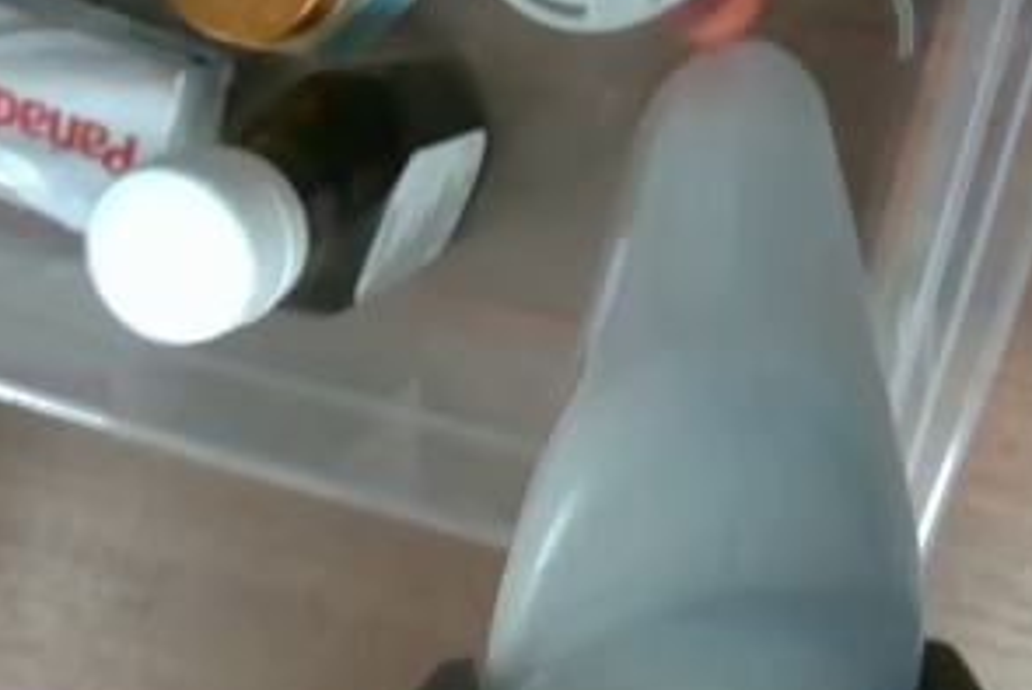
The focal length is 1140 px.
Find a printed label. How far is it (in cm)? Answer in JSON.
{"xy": [435, 187], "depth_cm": 24.4}
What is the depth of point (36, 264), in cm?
31.8
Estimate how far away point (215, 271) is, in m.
0.178
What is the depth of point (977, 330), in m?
0.176
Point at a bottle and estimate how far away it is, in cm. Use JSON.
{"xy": [288, 218], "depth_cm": 19.0}
